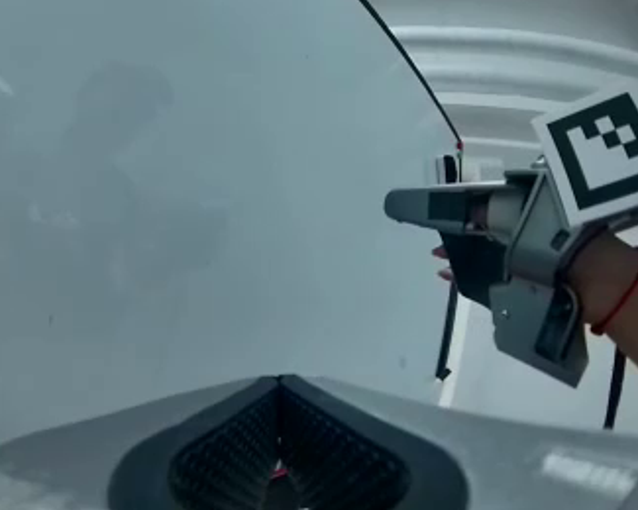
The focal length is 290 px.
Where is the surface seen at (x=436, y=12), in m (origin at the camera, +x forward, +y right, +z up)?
(1.397, 0.755, 1.395)

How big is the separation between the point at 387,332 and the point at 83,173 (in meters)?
0.605

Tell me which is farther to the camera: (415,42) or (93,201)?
(415,42)

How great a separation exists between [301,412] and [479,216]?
0.570 ft

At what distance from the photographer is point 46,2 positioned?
13.7 cm

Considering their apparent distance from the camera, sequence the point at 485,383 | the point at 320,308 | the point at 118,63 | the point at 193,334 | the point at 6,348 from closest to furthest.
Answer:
the point at 6,348
the point at 118,63
the point at 193,334
the point at 320,308
the point at 485,383

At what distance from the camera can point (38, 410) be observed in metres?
0.175

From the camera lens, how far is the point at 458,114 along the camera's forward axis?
131.4cm

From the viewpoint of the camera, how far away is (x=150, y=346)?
0.256 meters

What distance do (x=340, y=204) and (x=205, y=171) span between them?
0.797ft

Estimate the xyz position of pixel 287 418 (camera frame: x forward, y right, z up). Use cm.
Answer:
(10.3, -1.0, -6.1)

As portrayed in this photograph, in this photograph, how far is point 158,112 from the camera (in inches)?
9.44

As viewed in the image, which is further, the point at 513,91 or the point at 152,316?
the point at 513,91

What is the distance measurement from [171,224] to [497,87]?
137.7 cm

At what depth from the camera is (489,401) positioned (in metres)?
1.194

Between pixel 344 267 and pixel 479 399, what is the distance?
45.38 inches

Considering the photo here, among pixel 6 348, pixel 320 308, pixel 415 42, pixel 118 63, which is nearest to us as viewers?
pixel 6 348

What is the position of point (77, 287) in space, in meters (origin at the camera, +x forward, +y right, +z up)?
(0.202, -0.202, -0.033)

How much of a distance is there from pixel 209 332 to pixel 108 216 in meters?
0.161

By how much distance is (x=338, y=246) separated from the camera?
476 mm

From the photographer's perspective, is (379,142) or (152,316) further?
(379,142)

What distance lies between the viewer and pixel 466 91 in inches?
44.53

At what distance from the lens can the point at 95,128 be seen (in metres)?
0.198
